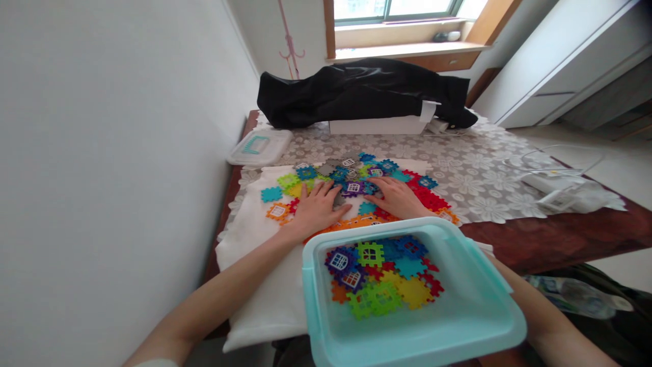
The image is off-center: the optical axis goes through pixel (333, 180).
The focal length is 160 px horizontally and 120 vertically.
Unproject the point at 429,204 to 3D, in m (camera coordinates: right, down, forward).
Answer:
(0.236, 0.077, 0.398)

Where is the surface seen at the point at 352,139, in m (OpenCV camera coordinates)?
(0.071, -0.209, 0.611)

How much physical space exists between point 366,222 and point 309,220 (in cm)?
13.0

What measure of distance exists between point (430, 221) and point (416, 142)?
1.468 ft

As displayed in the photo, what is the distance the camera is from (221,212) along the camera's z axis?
0.43 m

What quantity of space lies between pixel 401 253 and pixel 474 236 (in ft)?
0.64

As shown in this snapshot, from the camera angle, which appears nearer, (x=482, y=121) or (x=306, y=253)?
(x=306, y=253)

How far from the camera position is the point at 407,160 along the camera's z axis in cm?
49.3

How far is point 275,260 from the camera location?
0.948 feet

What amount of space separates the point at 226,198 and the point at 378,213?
41.6 cm

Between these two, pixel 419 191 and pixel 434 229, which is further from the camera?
pixel 419 191

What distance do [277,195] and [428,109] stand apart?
542 mm

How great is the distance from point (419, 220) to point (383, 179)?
16.3 centimetres

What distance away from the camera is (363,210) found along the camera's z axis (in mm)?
397

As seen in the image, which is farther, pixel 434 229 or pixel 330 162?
pixel 330 162

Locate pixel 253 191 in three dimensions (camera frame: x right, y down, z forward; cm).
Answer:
(-21.9, 3.7, 43.6)

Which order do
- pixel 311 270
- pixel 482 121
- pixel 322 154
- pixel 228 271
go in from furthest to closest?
pixel 482 121 → pixel 322 154 → pixel 228 271 → pixel 311 270

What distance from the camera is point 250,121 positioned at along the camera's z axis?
0.74 metres

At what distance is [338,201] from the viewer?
413 millimetres

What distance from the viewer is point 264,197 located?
1.368 ft

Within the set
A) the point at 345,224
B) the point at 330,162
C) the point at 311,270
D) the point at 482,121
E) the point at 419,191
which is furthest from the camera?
the point at 482,121

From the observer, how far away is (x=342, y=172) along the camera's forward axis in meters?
0.46

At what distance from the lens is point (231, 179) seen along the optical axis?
0.50m
